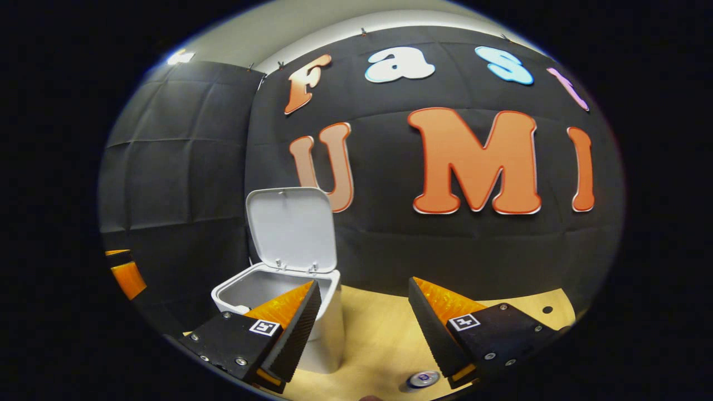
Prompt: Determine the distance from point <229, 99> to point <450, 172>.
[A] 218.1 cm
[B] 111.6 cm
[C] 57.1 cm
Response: B

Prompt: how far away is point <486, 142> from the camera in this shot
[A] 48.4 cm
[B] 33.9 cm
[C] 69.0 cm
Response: B

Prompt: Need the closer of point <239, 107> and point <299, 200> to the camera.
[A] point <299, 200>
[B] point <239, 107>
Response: A

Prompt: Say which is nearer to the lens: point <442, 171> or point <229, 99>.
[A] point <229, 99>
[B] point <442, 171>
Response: B

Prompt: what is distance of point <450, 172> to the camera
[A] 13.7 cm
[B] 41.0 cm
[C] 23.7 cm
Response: B

